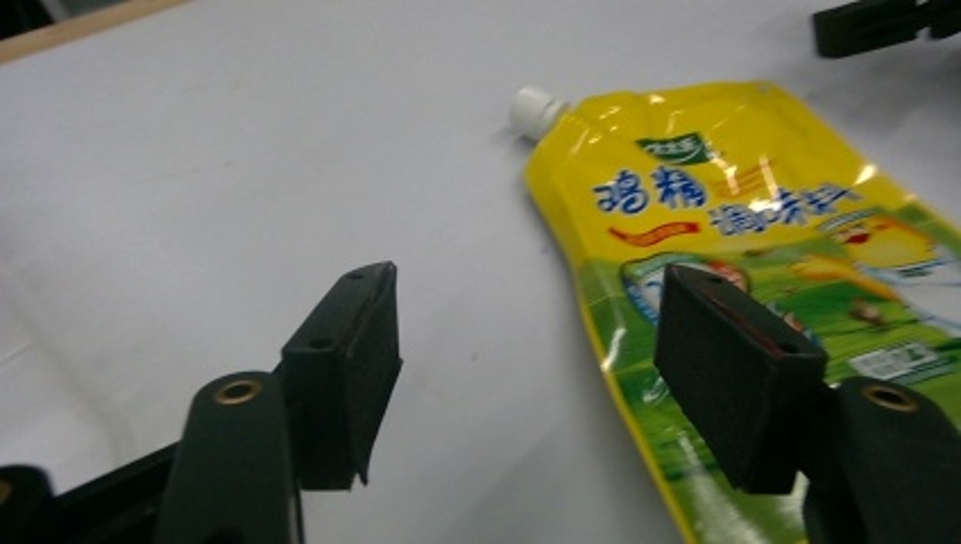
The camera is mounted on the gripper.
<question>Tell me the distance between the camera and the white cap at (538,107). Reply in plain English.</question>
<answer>The white cap at (538,107) lies at roughly 21.6 cm from the camera.</answer>
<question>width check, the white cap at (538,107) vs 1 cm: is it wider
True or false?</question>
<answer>true</answer>
